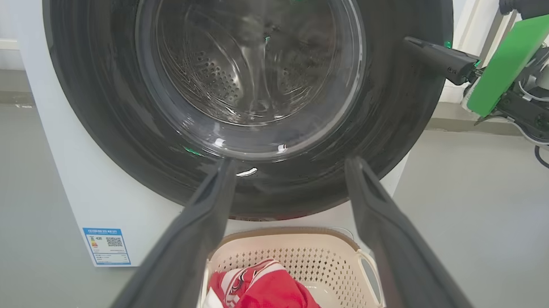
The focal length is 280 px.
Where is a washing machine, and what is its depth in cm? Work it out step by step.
Location: (212, 32)
Edges: (34, 94), (439, 94)
Span in the image = 439 - 34 = 405 px
Physical span: about 56.7 cm
Distance = focal length * physical span / span in the image = 280 * 56.7 / 405 = 39.2 cm
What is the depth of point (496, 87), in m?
0.244
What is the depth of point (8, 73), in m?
1.283
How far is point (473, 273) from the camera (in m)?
0.706
